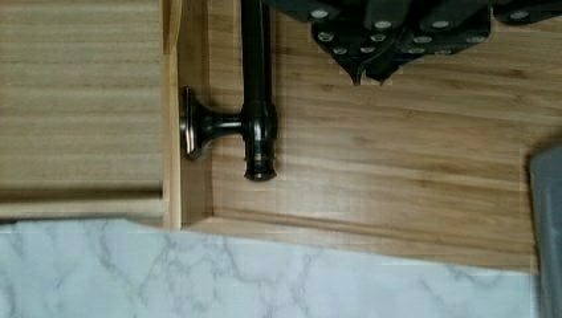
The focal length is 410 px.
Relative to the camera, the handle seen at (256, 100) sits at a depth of 30.4 cm.
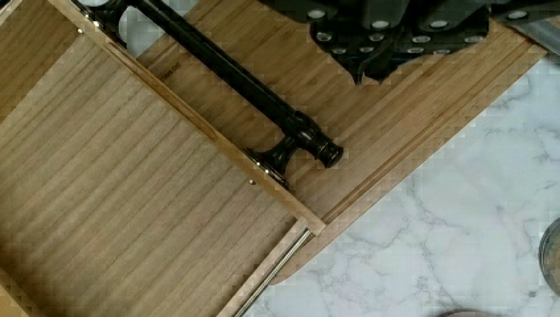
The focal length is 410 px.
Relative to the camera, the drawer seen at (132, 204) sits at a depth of 44.5 cm.
